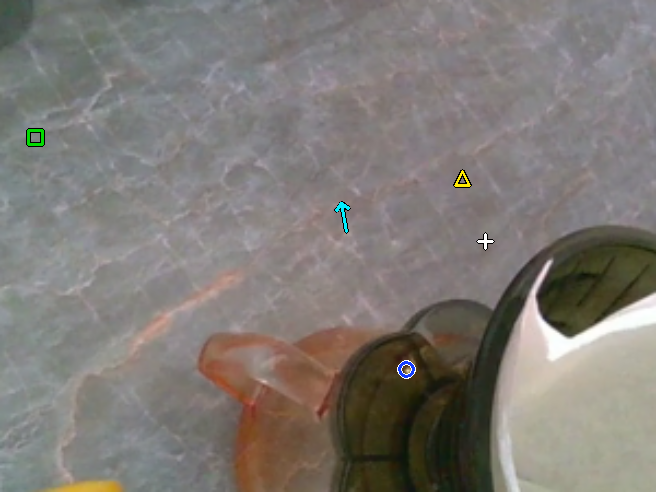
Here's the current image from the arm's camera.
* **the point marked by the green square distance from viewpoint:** 26.5 cm
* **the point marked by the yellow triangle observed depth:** 35.2 cm
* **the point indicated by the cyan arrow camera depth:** 31.5 cm
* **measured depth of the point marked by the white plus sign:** 34.8 cm
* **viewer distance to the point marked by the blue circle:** 19.8 cm
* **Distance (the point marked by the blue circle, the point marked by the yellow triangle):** 17.8 cm
